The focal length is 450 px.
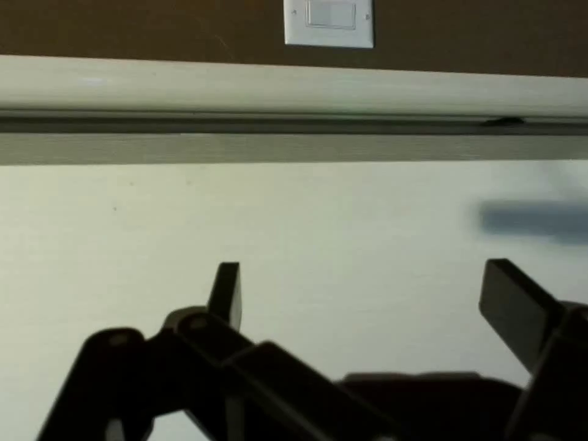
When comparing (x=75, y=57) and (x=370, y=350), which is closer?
(x=75, y=57)

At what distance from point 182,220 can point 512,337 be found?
1.566 ft

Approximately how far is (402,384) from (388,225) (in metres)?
0.571

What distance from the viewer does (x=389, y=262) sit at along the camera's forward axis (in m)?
0.662

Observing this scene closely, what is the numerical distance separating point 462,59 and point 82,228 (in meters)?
0.561

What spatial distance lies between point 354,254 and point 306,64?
268mm

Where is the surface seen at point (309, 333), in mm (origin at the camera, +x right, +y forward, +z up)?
(22, 637, -160)

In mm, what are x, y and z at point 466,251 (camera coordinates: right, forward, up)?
(262, 697, -47)

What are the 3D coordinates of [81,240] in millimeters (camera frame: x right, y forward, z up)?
(-259, 536, -24)

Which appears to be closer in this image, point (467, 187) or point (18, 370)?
point (18, 370)

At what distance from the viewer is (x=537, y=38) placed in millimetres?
680

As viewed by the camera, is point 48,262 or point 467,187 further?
point 467,187

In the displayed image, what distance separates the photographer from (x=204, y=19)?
1.791 feet

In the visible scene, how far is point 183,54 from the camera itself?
0.542 meters

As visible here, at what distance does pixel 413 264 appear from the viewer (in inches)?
26.50

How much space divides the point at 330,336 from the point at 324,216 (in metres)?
0.174

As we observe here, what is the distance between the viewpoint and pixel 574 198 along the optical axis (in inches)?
29.25

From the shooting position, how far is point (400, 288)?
671 millimetres

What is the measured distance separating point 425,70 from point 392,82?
0.063m

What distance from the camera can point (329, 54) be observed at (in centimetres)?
59.5

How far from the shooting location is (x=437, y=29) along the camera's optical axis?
2.087ft
